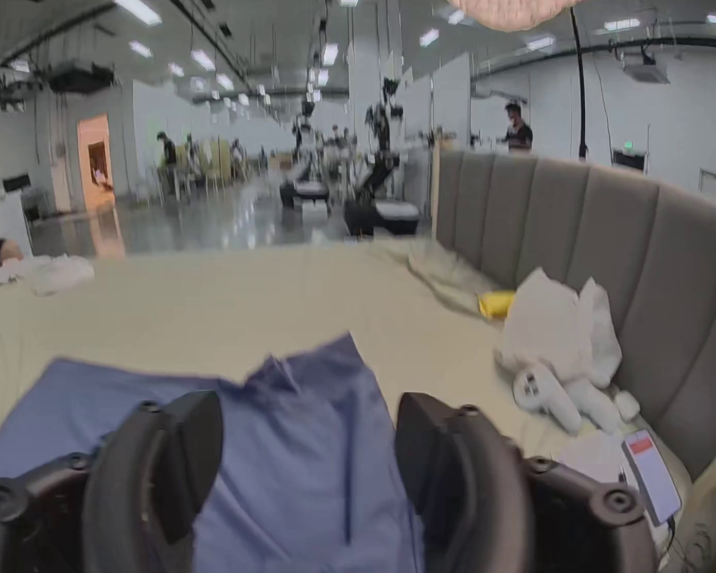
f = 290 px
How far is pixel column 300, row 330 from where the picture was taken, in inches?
22.1

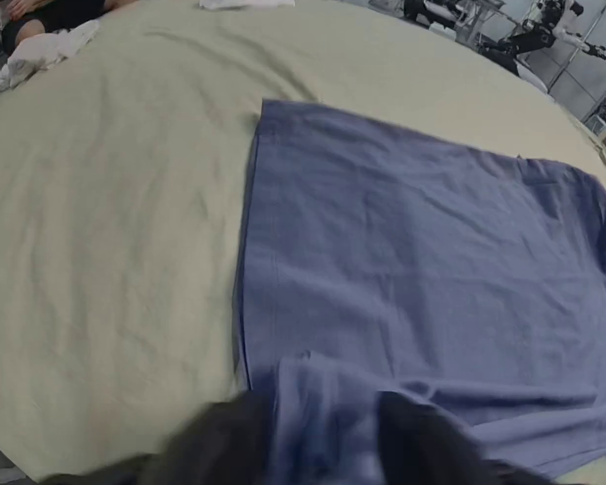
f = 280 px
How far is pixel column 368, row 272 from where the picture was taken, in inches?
7.2

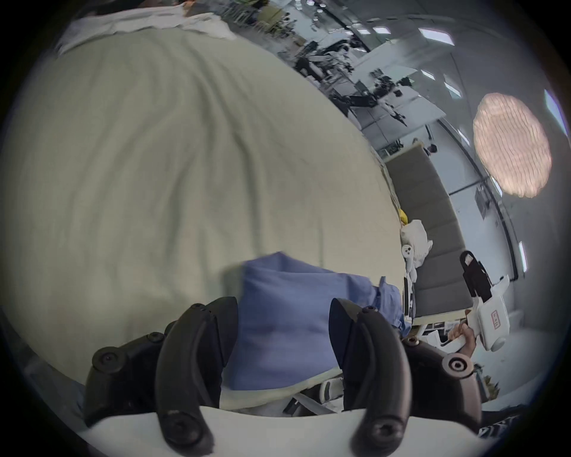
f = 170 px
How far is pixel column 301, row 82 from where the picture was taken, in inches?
21.7

